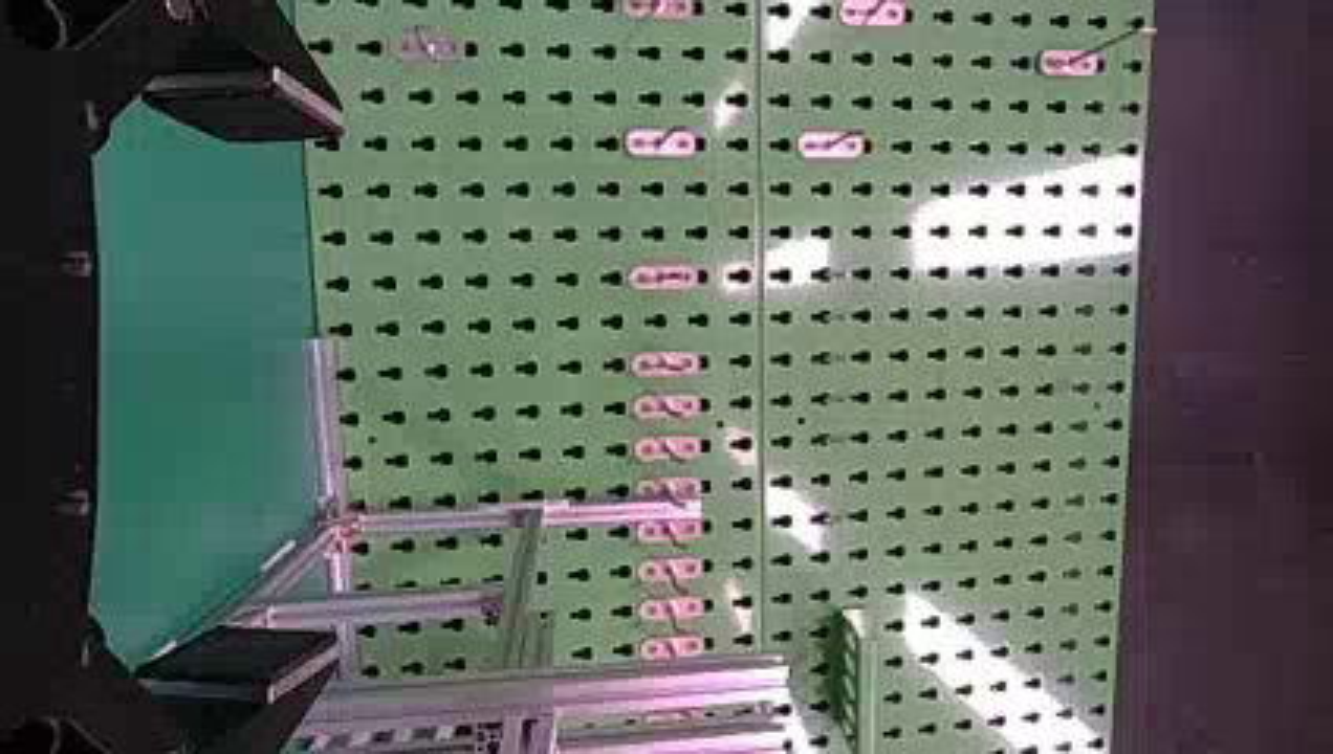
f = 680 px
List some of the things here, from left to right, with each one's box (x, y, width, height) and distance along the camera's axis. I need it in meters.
1. green pegboard: [299, 0, 852, 751], 0.820 m
2. aluminum profile frame: [299, 653, 490, 85], 0.388 m
3. pink pegboard hook: [393, 25, 82, 38], 0.727 m
4. pink pegboard hook: [626, 126, 78, 34], 0.766 m
5. pink pegboard hook: [629, 264, 78, 28], 0.787 m
6. pink pegboard hook: [632, 352, 72, 25], 0.796 m
7. pink pegboard hook: [632, 396, 72, 25], 0.801 m
8. pink pegboard hook: [635, 437, 69, 25], 0.807 m
9. pink pegboard hook: [638, 478, 66, 25], 0.815 m
10. pink pegboard hook: [638, 522, 66, 25], 0.818 m
11. pink pegboard hook: [638, 597, 69, 25], 0.831 m
12. pink pegboard hook: [638, 556, 66, 28], 0.828 m
13. pink pegboard hook: [641, 635, 66, 25], 0.837 m
14. pink pegboard hook: [799, 129, 72, 31], 0.796 m
15. green metal bracket: [827, 609, 53, 145], 0.818 m
16. pink pegboard hook: [1041, 50, 66, 29], 0.818 m

